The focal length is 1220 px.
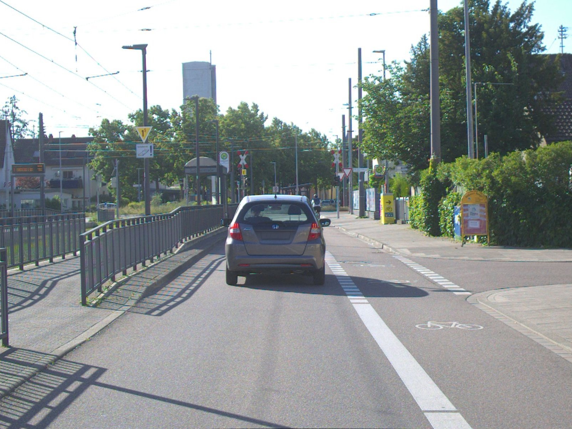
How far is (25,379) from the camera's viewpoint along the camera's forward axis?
10022mm

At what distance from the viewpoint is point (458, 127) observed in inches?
1861

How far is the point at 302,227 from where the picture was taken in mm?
19496

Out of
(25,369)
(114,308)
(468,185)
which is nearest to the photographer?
(25,369)

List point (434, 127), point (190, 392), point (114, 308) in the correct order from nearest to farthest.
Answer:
point (190, 392)
point (114, 308)
point (434, 127)

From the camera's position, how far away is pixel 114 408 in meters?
8.83

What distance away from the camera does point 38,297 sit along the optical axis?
696 inches

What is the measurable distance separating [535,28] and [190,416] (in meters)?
43.4

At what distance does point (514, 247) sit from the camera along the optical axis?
31161mm

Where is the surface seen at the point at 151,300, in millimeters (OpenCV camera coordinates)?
(-1920, 1221, 17510)

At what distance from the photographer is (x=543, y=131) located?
48.8 metres

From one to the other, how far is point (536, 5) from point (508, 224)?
792 inches

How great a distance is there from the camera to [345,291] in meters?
19.4

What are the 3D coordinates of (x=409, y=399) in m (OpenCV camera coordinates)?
(0.94, 1.39, 9.26)

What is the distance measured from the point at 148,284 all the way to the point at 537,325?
282 inches

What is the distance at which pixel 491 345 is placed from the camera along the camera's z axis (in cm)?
1256

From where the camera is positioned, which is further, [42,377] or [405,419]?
[42,377]

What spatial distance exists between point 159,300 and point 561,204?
1592 centimetres

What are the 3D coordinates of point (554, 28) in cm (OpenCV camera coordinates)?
(1071, -739, 4870)

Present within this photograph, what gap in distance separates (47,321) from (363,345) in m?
4.35

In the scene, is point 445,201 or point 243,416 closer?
point 243,416

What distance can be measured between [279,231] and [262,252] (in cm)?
41

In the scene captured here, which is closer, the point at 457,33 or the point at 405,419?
the point at 405,419
